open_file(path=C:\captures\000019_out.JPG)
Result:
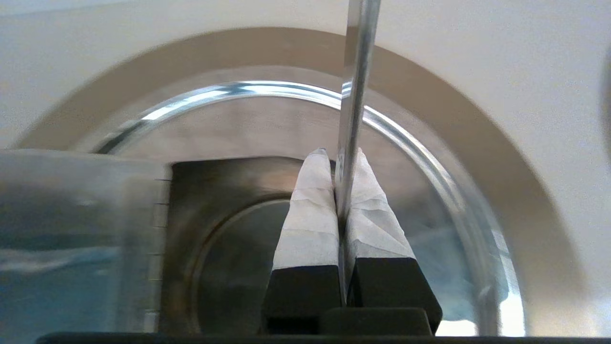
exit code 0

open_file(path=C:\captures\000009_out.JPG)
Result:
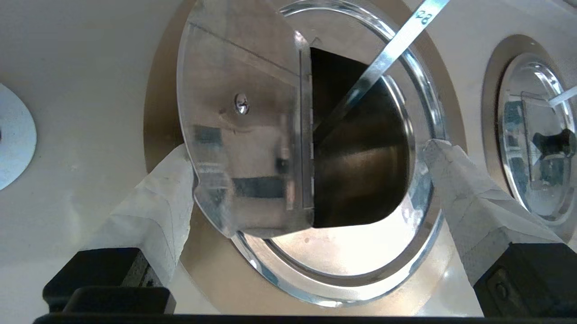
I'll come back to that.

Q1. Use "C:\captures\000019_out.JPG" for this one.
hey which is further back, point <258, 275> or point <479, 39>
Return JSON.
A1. {"answer": "point <479, 39>"}

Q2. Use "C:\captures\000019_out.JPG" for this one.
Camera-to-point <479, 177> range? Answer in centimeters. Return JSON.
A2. {"answer_cm": 15.7}

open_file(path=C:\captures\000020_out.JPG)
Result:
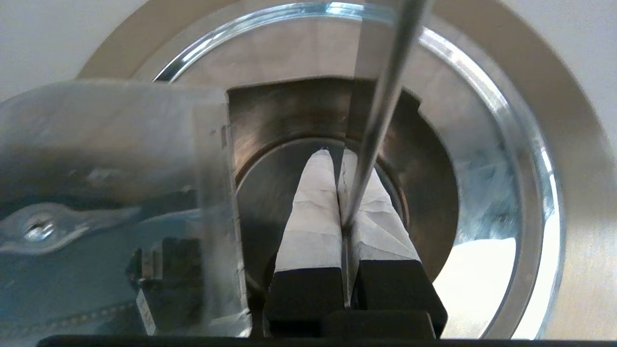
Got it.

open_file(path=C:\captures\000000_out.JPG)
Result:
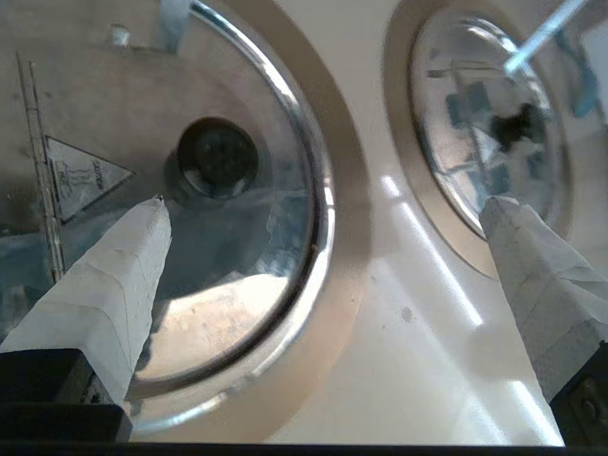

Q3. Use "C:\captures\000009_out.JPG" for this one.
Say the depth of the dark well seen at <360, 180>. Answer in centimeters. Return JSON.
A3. {"answer_cm": 24.1}

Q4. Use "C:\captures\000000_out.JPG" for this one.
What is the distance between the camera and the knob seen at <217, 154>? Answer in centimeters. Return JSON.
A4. {"answer_cm": 24.0}

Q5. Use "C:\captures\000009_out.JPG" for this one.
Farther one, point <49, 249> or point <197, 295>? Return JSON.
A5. {"answer": "point <197, 295>"}

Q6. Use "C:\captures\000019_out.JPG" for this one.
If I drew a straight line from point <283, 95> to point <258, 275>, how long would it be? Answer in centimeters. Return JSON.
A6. {"answer_cm": 9.9}

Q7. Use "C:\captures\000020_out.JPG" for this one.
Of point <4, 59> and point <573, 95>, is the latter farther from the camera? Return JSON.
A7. {"answer": false}

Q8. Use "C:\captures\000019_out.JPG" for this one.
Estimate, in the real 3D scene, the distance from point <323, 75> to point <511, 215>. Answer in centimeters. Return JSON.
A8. {"answer_cm": 12.3}

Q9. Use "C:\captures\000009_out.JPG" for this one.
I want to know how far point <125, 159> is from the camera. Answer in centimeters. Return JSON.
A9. {"answer_cm": 15.6}

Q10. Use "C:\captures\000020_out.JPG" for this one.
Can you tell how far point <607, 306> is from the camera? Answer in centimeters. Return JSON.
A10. {"answer_cm": 13.7}

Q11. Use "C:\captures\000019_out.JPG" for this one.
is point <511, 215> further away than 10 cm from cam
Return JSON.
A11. {"answer": true}

